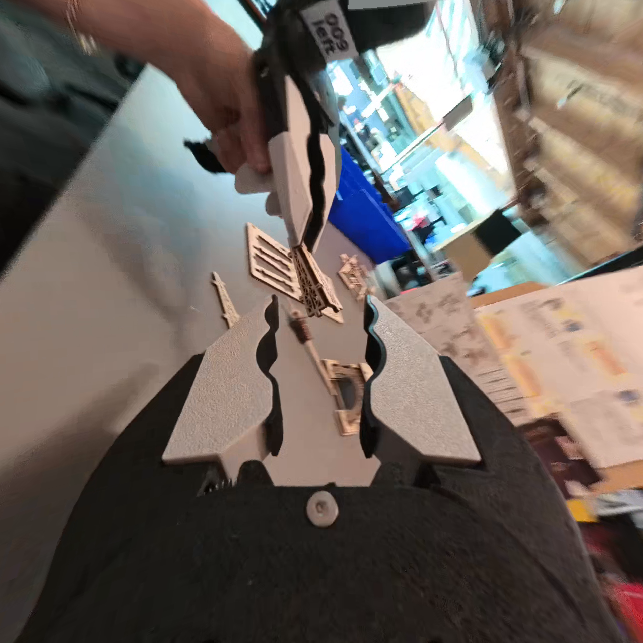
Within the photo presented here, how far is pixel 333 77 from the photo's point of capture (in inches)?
188.45

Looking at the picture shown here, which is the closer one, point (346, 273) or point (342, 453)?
point (342, 453)

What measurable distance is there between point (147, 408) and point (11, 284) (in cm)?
12.4

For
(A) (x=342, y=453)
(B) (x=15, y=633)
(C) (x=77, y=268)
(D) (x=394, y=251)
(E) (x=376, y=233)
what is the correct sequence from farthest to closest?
(D) (x=394, y=251), (E) (x=376, y=233), (A) (x=342, y=453), (C) (x=77, y=268), (B) (x=15, y=633)

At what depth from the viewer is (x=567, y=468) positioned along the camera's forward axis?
354 mm

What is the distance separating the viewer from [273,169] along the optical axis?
16.6 cm

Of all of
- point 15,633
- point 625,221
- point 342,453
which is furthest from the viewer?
point 625,221

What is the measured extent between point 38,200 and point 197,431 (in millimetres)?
257

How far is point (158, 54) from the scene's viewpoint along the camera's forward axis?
200 millimetres

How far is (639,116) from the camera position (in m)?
3.268

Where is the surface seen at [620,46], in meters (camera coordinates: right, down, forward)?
(3.363, -3.095, 3.039)

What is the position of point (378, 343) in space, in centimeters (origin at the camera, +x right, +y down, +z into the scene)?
(2.1, 0.8, 9.9)

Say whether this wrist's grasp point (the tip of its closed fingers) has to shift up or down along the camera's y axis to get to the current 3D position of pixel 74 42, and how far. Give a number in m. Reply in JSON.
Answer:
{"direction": "up", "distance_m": 1.410}

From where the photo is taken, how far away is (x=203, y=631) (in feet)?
0.122

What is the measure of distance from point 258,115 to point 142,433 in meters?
0.194

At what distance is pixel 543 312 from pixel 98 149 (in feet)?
2.154

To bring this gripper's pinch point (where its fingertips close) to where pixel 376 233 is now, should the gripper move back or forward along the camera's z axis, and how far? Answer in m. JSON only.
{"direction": "forward", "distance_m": 0.537}

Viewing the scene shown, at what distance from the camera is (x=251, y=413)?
0.235 ft

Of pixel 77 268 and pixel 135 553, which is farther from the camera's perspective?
pixel 77 268

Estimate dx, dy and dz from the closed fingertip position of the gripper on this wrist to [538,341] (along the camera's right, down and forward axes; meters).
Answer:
(0.379, 0.049, 0.318)

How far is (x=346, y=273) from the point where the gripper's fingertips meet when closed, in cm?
37.7

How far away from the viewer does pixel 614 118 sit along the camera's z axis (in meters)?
3.622

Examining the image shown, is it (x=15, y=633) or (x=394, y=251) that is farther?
(x=394, y=251)

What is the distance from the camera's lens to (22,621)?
0.089 metres

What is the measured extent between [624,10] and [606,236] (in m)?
3.238

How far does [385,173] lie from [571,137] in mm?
2851

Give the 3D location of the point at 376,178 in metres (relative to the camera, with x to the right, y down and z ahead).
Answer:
(0.657, -1.718, 3.237)
